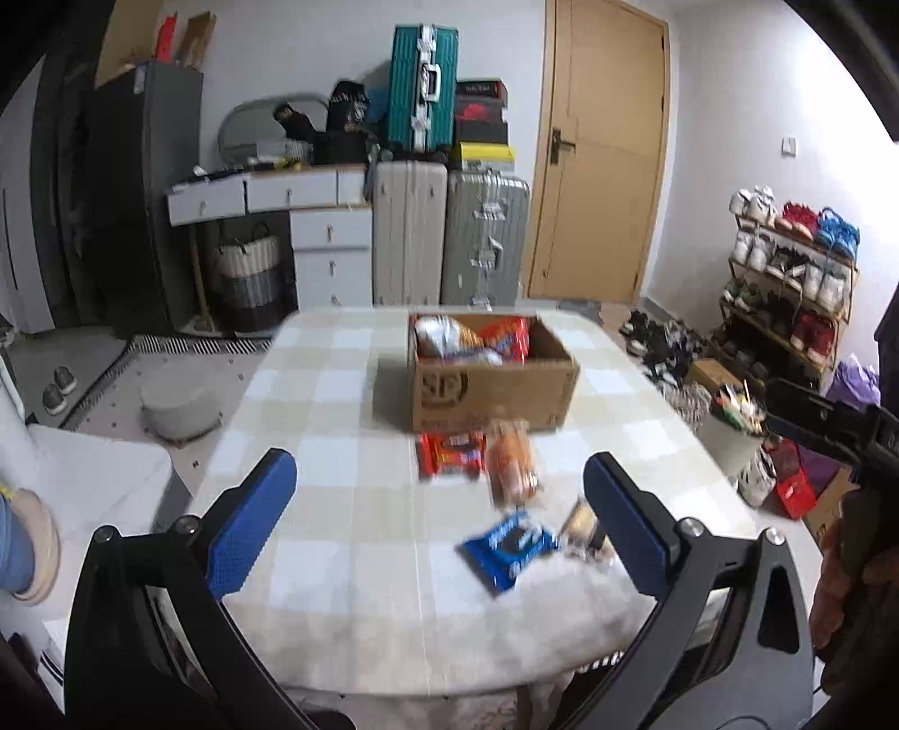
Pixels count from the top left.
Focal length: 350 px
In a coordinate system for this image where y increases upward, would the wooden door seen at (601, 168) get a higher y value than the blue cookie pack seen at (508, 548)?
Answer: yes
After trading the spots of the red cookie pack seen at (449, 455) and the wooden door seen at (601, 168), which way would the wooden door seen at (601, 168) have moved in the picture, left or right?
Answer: left
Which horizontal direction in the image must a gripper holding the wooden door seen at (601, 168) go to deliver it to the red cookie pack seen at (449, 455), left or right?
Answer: left
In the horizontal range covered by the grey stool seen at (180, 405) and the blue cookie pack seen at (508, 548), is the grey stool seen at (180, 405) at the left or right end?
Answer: left
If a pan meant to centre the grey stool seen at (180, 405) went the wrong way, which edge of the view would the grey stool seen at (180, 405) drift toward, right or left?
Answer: left
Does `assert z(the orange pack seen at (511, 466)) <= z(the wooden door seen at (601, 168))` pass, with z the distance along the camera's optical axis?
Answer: yes
